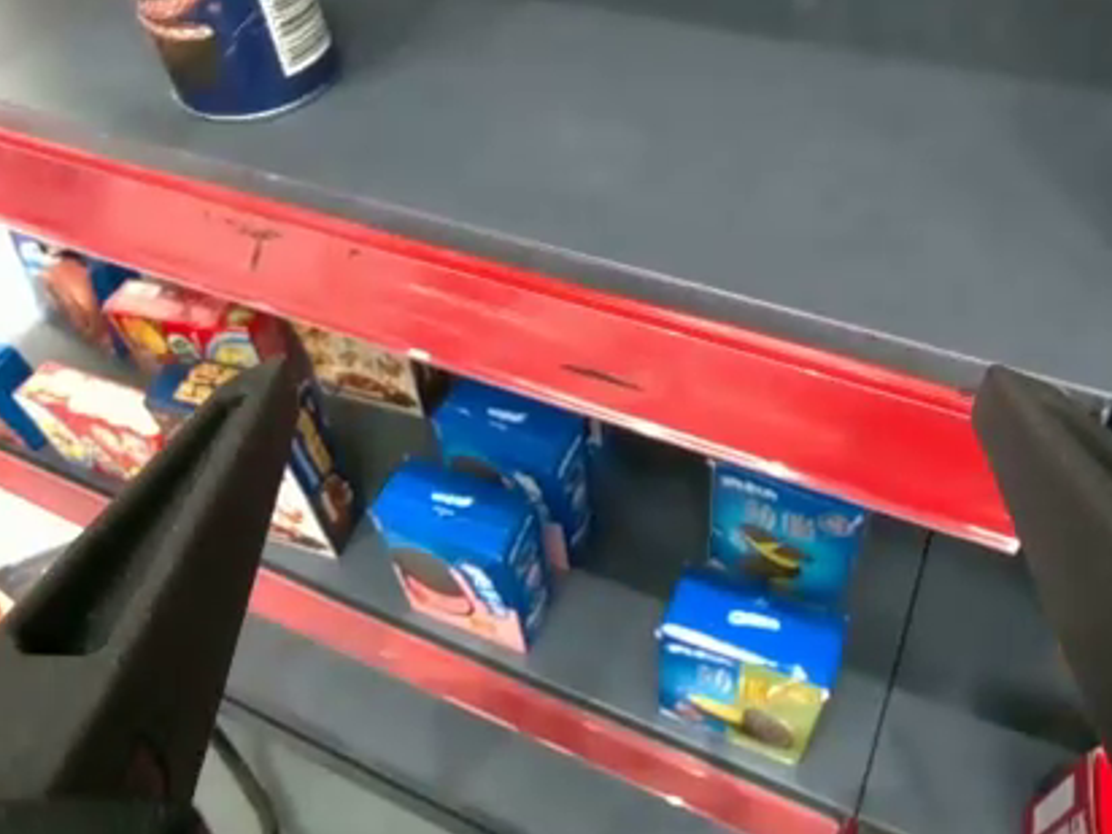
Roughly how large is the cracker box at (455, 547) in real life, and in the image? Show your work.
Actual size ≈ 12.1 cm
Edge pixels: (374, 515), (547, 584)
Apparent size = √((547 - 374)² + (584 - 515)²) = 186 px
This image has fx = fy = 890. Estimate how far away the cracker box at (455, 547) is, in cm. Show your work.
Depth = focal length · actual size / apparent size = 890 · 12.1 / 186 = 57.9 cm
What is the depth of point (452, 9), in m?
0.37
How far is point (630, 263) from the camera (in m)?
0.27
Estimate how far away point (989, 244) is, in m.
0.26
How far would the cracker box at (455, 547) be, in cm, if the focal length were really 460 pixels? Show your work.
Depth = focal length · actual size / apparent size = 460 · 12.1 / 186 = 29.9 cm
